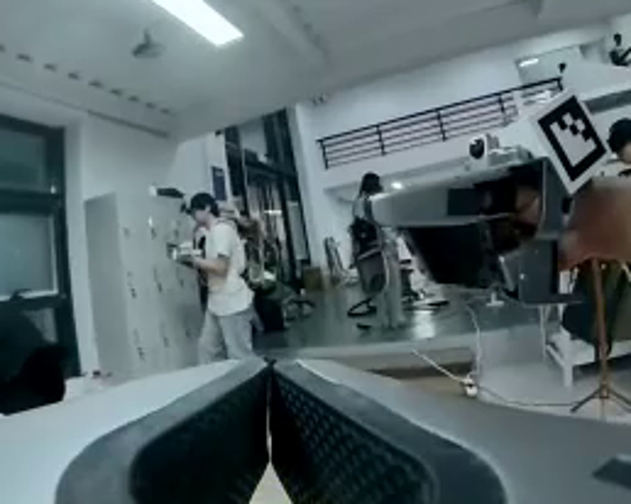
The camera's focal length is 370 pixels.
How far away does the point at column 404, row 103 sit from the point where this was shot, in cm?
The depth is 488.6 centimeters.

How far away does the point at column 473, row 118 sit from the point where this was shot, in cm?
The depth is 475.2 centimeters.

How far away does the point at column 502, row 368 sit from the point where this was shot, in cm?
The depth is 276.6 centimeters.

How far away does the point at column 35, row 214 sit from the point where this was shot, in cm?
The depth is 246.3 centimeters.

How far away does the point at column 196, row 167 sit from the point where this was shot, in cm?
The depth is 416.7 centimeters.

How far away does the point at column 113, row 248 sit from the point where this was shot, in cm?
The depth is 247.7 centimeters.

